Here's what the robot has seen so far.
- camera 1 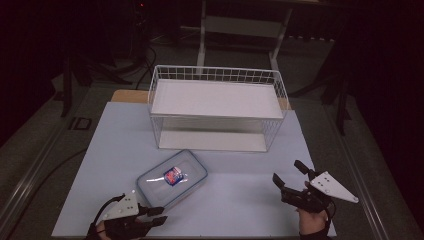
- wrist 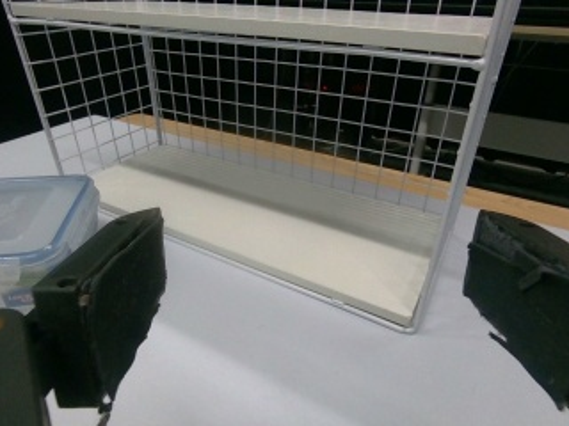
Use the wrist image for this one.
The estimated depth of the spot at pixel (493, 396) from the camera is 9.6in.
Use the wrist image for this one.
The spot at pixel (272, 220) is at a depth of 15.2in.
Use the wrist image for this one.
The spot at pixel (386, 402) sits 9.4in from the camera.
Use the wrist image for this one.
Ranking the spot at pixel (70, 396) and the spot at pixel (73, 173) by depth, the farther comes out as the spot at pixel (73, 173).
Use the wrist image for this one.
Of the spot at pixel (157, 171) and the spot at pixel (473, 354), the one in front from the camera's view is the spot at pixel (473, 354).
